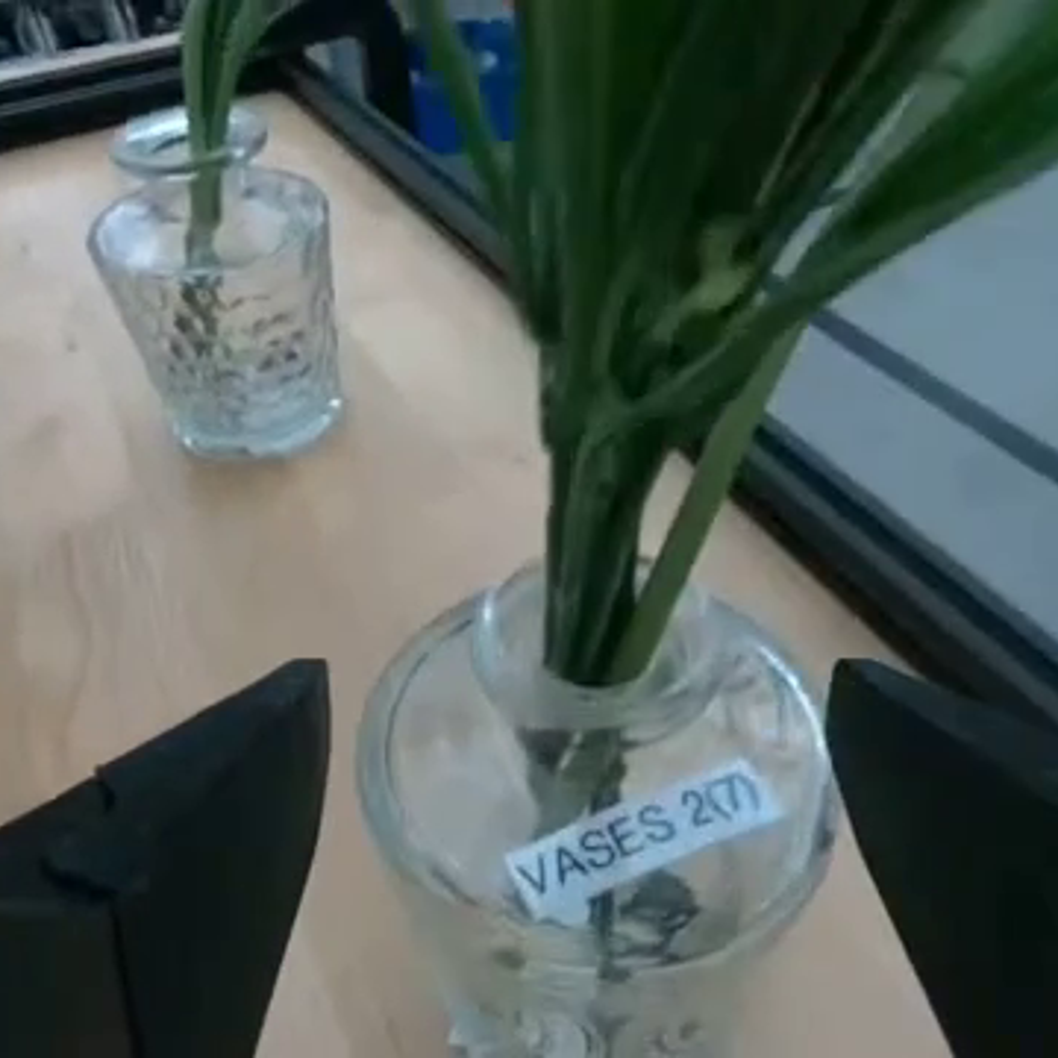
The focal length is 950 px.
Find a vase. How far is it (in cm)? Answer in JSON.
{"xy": [221, 283], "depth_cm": 28.6}
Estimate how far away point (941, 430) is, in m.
1.669
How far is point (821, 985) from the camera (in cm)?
18.4
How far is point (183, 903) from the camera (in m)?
0.068
